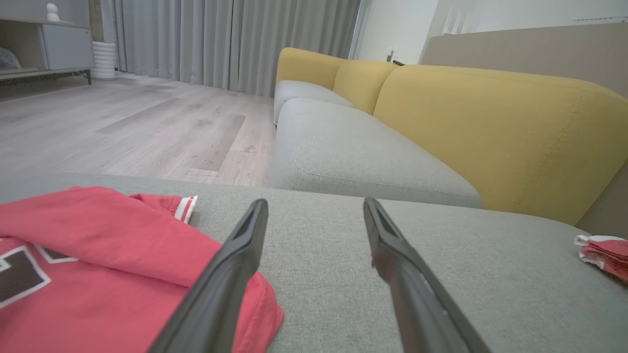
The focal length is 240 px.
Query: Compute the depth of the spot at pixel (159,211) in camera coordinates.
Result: 19.7 cm
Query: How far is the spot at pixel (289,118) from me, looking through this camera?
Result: 98.4 cm
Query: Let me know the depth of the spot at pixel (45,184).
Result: 26.6 cm
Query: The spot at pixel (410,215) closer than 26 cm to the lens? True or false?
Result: false
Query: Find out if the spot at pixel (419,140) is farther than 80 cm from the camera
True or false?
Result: true
